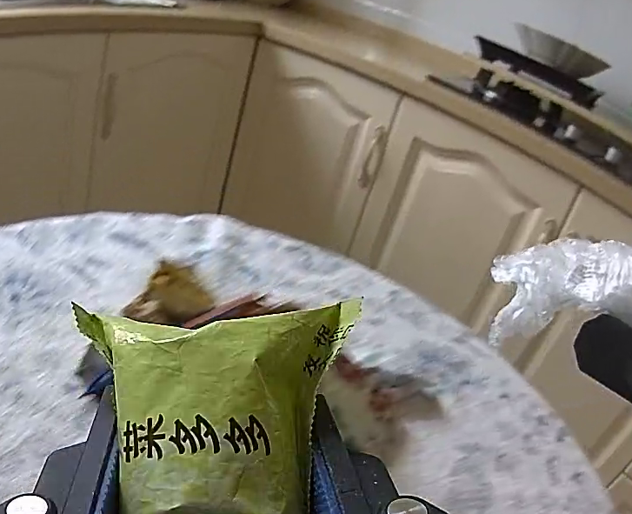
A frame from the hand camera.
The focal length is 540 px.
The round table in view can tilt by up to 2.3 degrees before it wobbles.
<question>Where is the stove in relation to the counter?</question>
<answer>The stove is set on the counter, above the cabinets.</answer>
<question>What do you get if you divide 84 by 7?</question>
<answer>12</answer>
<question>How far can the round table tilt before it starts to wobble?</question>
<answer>It can tilt by up to 2.3 degrees.</answer>
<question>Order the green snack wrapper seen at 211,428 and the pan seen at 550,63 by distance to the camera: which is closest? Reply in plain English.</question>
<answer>Of the green snack wrapper seen at 211,428 and the pan seen at 550,63, the shallower in depth is the green snack wrapper.</answer>
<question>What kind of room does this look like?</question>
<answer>A kitchen</answer>
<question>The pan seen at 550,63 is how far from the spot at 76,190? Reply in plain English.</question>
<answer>Measured point to point, the spot at 76,190 and the pan seen at 550,63 are 1.076 m apart.</answer>
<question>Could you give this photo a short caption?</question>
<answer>Gripper holding a snack in a kitchen</answer>
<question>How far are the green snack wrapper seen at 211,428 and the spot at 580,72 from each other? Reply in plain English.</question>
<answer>Measured point to point, the green snack wrapper seen at 211,428 and the spot at 580,72 are 1.306 m apart.</answer>
